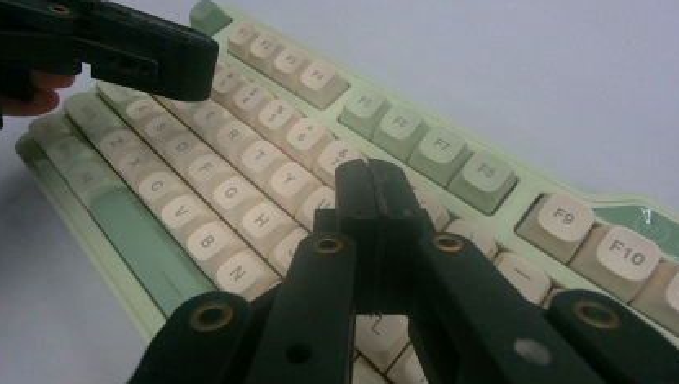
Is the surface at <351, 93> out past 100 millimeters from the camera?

yes

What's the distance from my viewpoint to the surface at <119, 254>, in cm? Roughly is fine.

14 centimeters from the camera.

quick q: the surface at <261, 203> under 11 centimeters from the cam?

no

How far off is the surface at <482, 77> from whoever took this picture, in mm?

Maybe 207 millimeters.

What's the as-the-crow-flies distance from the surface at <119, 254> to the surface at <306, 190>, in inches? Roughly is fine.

That's roughly 3 inches.

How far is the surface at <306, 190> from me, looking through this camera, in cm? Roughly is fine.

Maybe 14 centimeters.

